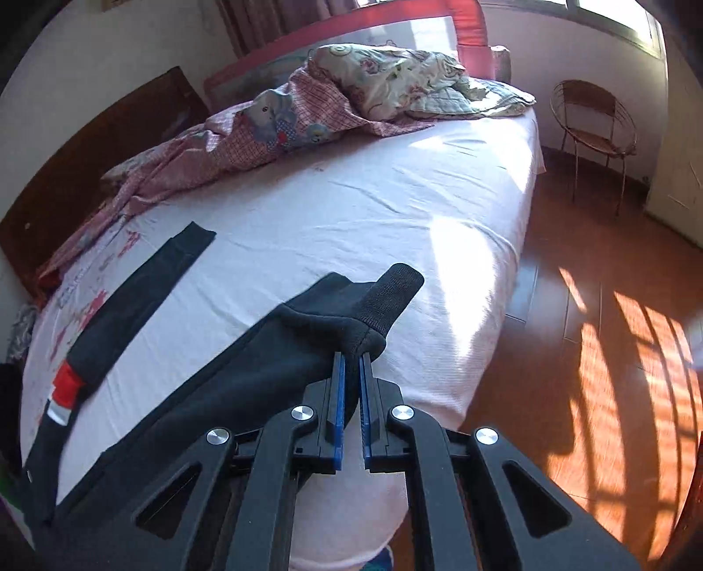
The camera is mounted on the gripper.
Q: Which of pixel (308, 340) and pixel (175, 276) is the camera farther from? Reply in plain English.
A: Pixel (175, 276) is more distant.
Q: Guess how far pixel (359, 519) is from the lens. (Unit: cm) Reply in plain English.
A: 13.9 cm from the camera.
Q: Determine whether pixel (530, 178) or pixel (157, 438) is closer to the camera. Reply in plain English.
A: Pixel (157, 438) is in front.
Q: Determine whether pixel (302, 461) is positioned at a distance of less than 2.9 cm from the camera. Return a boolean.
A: False
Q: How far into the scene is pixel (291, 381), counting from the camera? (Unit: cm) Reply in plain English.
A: It's roughly 18.1 cm from the lens.
